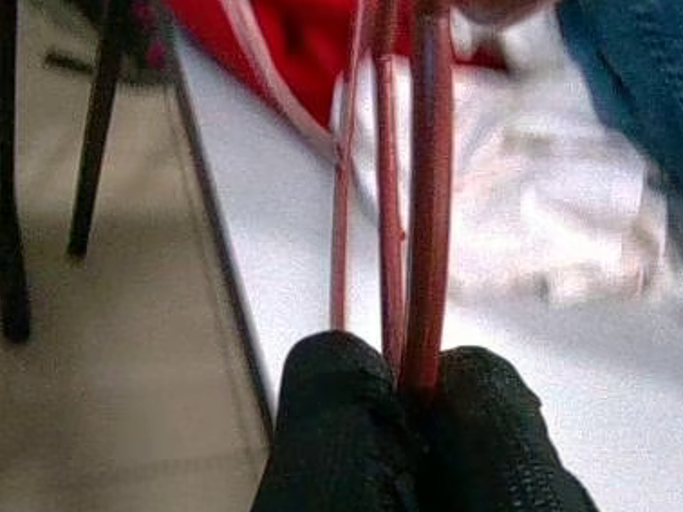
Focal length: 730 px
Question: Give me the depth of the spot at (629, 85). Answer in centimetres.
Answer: 36.1 cm.

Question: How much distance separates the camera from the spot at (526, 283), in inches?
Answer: 13.8 in.

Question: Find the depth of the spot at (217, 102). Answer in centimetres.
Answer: 33.9 cm.

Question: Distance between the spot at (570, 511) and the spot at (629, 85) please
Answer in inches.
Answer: 13.4 in.

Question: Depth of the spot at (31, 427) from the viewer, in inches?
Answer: 35.1 in.

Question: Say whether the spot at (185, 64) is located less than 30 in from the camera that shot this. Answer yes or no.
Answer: Yes.

